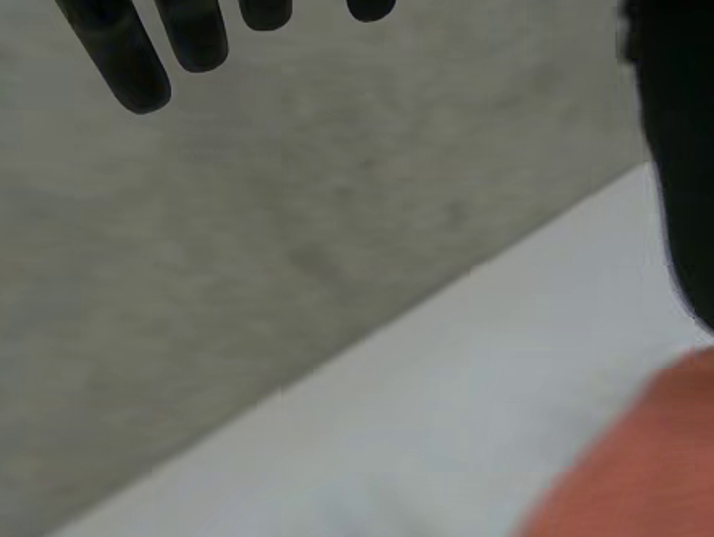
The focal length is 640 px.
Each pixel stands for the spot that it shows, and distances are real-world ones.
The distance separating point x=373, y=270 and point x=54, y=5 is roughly 15.8 inches.
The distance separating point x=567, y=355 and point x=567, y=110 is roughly 16.8 inches.
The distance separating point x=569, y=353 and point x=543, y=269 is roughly 7.6 inches.
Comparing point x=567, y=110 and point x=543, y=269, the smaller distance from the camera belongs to point x=543, y=269.
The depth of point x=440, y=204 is 28.6 inches.
